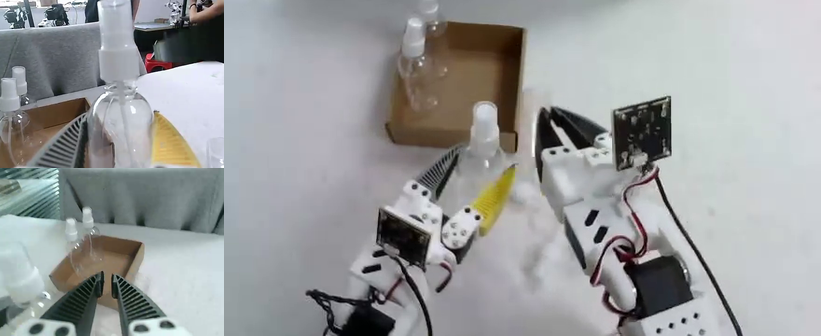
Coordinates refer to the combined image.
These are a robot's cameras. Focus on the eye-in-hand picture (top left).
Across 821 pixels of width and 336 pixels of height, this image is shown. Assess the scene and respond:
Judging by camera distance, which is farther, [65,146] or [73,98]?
[73,98]

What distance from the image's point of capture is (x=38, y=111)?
34.0 centimetres

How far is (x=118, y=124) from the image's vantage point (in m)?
0.104

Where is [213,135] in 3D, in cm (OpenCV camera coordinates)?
(18.7, 9.4, 31.9)

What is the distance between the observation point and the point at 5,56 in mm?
369

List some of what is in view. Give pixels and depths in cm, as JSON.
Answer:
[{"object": "desk", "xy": [153, 26], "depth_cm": 189.5}, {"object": "grey cloth", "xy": [46, 58], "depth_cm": 40.7}]

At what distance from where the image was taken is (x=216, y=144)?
11.78 inches

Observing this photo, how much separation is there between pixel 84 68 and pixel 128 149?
382 millimetres

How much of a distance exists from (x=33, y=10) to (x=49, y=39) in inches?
61.56

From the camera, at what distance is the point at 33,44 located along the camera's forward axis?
376mm

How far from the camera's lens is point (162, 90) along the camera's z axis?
48.5cm

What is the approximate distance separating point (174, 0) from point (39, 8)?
1.677 m

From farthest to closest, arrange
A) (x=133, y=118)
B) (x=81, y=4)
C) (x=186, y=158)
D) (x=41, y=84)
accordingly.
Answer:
(x=81, y=4) → (x=41, y=84) → (x=133, y=118) → (x=186, y=158)

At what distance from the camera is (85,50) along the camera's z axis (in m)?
0.439

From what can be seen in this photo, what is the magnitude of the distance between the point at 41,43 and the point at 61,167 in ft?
1.164

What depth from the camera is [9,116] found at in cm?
23.6

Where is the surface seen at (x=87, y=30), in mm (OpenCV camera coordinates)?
(-60, -128, 414)

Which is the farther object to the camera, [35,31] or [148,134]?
[35,31]
